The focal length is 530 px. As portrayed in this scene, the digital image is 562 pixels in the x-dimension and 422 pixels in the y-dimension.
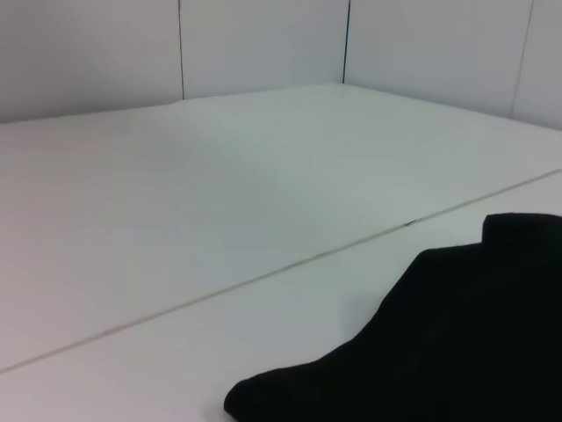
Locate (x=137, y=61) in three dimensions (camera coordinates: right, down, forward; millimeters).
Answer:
(-225, -249, 880)

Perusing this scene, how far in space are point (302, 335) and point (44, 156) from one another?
1.502 feet

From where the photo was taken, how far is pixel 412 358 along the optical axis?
30.7 cm

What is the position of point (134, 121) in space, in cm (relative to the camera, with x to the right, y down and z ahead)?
(-21.3, -14.0, 81.4)

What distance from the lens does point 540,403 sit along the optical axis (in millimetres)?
281

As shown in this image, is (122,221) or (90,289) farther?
(122,221)

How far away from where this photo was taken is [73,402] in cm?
28.0

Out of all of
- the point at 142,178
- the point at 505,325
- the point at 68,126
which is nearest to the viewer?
the point at 505,325

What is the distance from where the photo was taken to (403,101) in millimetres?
996

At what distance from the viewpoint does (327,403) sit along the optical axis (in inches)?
10.99

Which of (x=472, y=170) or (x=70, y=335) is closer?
(x=70, y=335)

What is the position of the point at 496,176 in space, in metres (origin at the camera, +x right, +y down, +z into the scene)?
(0.257, -0.044, 0.627)

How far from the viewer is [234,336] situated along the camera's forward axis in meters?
0.33

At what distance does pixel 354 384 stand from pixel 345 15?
3.125 ft

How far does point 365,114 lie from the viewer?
0.90 meters

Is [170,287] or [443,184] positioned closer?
[170,287]

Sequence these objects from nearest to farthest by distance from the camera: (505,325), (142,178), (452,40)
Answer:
(505,325) → (142,178) → (452,40)

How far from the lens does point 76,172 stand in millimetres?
603

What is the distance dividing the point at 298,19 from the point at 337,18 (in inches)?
3.98

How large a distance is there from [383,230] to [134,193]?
254 millimetres

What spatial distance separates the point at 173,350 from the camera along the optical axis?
1.049 ft

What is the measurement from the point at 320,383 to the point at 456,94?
796 mm

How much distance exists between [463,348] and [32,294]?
0.28 m
